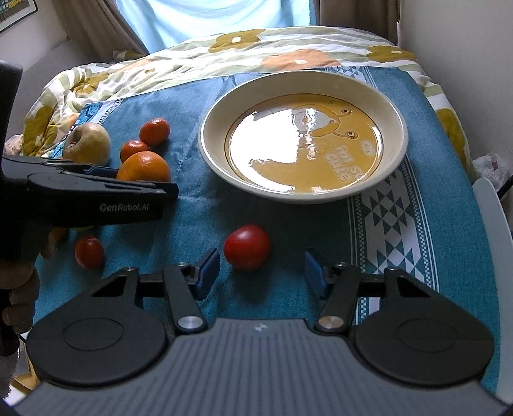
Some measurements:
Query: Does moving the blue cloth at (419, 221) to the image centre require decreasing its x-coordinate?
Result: yes
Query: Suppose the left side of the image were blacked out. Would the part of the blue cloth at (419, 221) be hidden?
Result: no
